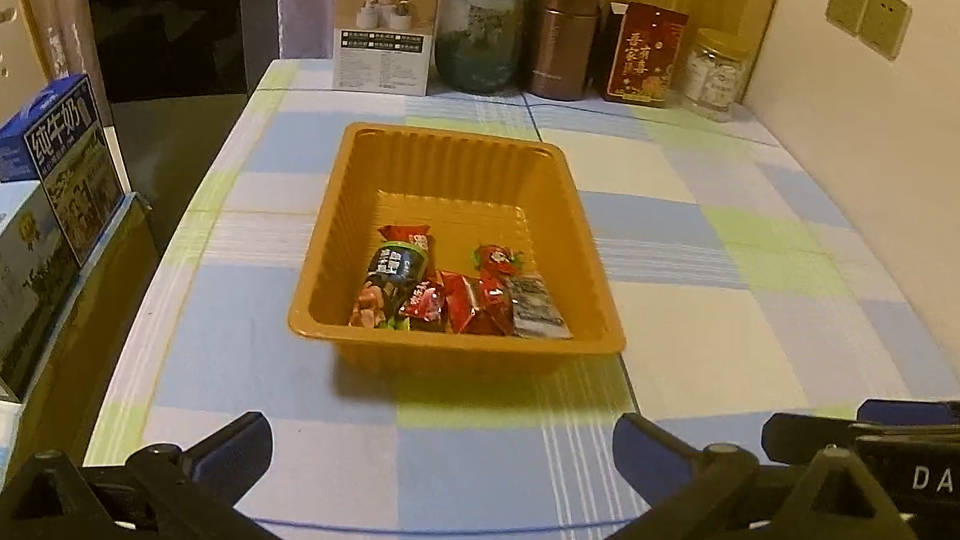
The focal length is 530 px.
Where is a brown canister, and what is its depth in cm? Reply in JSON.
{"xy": [564, 5], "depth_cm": 64.4}
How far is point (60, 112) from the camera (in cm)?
65.4
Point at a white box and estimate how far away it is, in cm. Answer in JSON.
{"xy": [385, 15], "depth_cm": 61.1}
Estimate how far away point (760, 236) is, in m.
0.539
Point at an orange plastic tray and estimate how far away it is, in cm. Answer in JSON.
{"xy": [478, 189], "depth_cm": 52.1}
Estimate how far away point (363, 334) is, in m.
0.307
